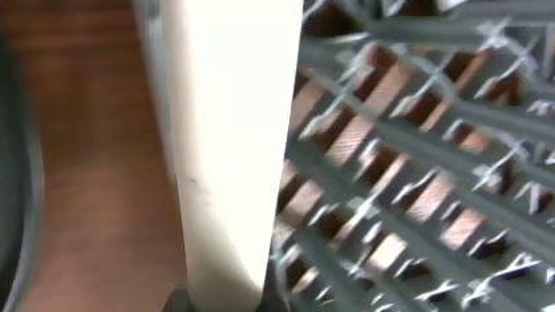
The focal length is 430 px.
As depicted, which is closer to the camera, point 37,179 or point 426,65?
point 37,179

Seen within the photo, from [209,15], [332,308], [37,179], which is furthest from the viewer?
[332,308]

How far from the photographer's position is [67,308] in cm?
24.3

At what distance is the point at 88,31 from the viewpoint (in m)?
0.200

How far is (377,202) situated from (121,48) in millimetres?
171

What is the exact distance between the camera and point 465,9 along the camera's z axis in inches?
9.19

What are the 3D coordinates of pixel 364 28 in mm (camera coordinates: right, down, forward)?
(44, -65, 227)

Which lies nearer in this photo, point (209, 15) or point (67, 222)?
point (209, 15)

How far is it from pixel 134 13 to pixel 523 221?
0.222 m

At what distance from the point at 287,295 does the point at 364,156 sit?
0.098 metres

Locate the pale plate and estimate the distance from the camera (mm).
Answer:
(229, 118), 79 mm

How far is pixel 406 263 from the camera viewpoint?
284 millimetres

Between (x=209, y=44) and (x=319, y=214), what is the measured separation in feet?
0.645

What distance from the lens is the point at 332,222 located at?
27.8 centimetres

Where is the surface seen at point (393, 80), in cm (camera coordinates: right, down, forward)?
(6.7, -4.4, 26.0)

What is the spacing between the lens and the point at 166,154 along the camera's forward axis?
230mm

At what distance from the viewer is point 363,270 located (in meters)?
0.281

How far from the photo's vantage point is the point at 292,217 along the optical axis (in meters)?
0.260
